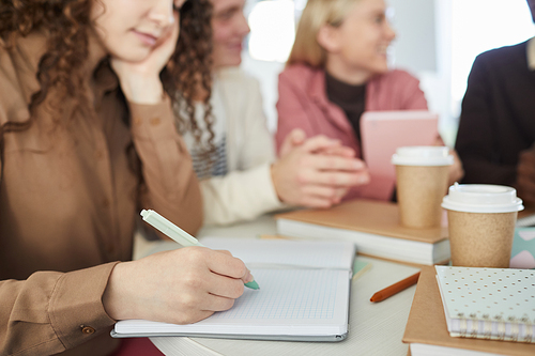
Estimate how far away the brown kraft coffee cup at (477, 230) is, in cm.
53.5
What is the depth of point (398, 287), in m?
0.548
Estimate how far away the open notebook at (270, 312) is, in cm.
48.6
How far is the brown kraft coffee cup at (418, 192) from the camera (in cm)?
70.9
